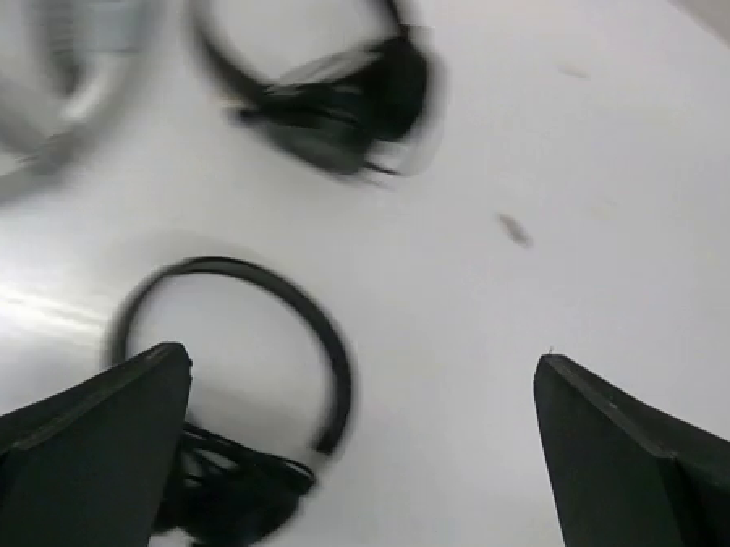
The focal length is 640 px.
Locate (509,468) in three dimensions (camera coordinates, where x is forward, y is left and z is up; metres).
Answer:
(0.499, -0.115, -0.155)

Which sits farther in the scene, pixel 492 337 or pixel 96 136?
pixel 492 337

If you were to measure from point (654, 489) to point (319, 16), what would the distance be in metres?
0.447

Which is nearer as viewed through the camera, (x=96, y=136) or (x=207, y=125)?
(x=96, y=136)

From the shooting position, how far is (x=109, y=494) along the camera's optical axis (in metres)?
0.114

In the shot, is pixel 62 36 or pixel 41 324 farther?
pixel 62 36

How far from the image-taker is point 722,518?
66mm

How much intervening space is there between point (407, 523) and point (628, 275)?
31.3 centimetres

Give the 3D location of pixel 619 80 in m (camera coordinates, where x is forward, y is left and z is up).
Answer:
(0.616, -0.249, 0.189)

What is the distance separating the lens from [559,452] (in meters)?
0.127

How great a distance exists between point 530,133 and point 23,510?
1.730 ft

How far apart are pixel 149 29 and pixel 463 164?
250mm

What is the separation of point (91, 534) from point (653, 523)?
0.089m

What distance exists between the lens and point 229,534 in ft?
1.105

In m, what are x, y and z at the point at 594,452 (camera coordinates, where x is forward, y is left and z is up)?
(0.105, -0.039, -0.030)

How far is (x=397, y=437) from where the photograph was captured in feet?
1.500

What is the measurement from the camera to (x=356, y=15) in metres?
0.483

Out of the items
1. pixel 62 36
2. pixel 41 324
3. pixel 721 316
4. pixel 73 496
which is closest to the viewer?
pixel 73 496

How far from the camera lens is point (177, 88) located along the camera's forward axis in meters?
0.416

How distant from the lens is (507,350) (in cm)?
51.3

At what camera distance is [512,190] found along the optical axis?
21.08 inches

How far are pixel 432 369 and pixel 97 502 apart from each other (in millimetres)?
383

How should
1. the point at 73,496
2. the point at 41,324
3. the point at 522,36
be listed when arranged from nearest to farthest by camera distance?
the point at 73,496 < the point at 41,324 < the point at 522,36
